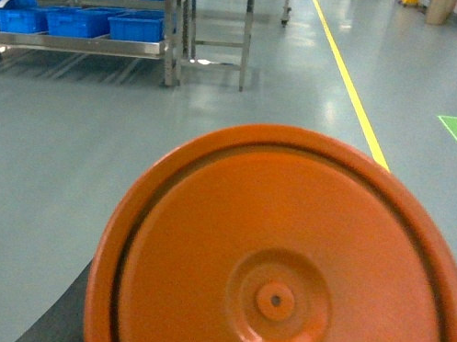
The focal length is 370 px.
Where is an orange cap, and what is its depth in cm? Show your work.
Position in the image: (276, 250)
Edges: (102, 237), (442, 237)
Apparent span = 442 - 102 = 340 px
True span ~ 7.3 cm
Distance from the camera = focal length * true span / apparent span = 370 * 7.3 / 340 = 7.9 cm
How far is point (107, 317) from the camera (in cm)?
8.1
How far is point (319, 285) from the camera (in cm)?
8.1
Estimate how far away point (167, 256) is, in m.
0.085
